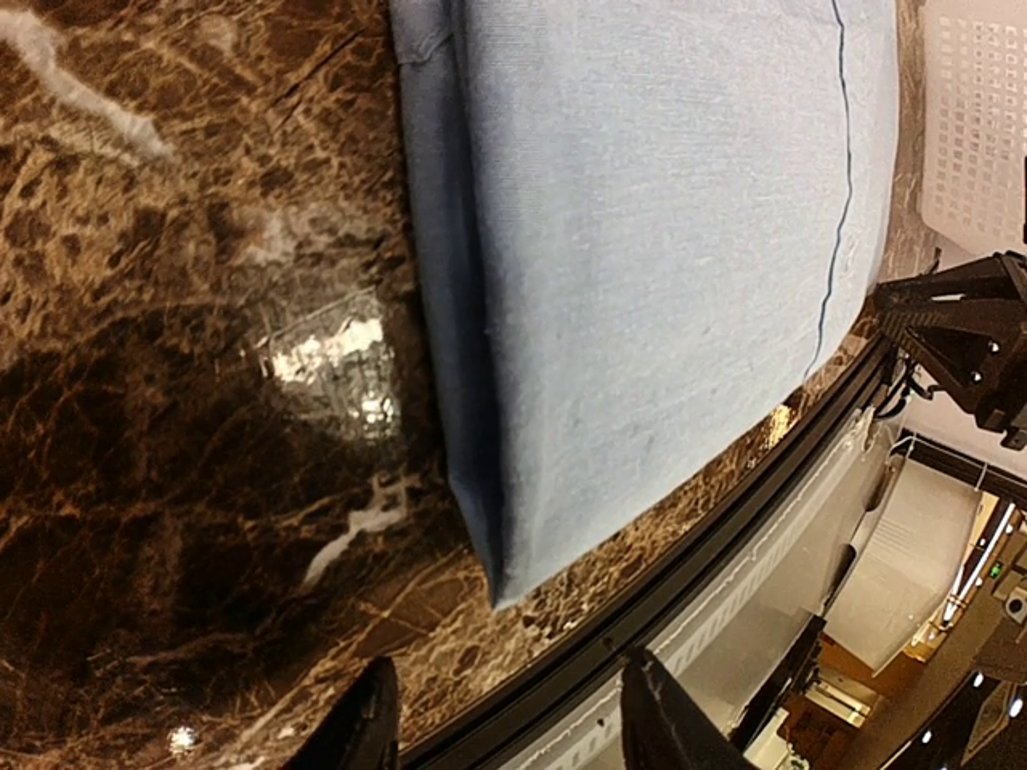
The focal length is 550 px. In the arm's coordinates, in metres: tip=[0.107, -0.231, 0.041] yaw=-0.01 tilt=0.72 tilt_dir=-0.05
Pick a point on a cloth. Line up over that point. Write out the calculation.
Cloth: at (650, 180)
Where the gripper would land: (417, 590)
Error right in the image ≈ 0.058 m
Error up in the image ≈ 0.081 m
Image right, in the arm's axes = (cos(yaw), sin(yaw)) = (cos(-0.01), sin(-0.01)) = (1.000, -0.010)
Image up, in the arm's axes = (-sin(yaw), cos(yaw)) = (0.010, 1.000)
Move = error right * image right + error up * image up = 0.058 * (1.000, -0.010) + 0.081 * (0.010, 1.000) = (0.059, 0.080) m
Target = tip + move = (0.107, -0.231) + (0.059, 0.080) = (0.166, -0.151) m
Length of the move = sqrt(0.059^2 + 0.080^2) = 0.099 m
Already lined up (within 0.02 m)? 0.099 >= 0.02, so no
